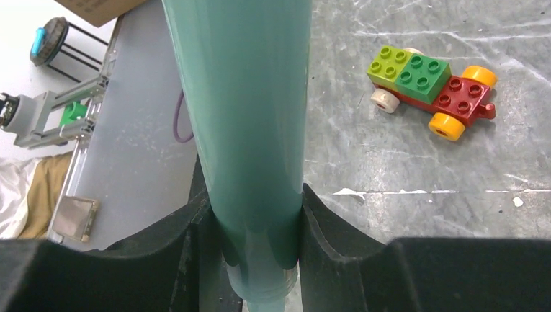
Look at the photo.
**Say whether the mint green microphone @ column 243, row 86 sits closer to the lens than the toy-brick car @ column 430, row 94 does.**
Yes

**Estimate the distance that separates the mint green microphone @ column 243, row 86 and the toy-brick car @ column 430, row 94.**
0.235 metres

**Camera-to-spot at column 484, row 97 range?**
0.253 metres

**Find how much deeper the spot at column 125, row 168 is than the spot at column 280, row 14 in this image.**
0.513 metres

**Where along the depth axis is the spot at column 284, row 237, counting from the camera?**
0.112 metres

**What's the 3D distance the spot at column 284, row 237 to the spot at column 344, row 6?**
0.375 metres

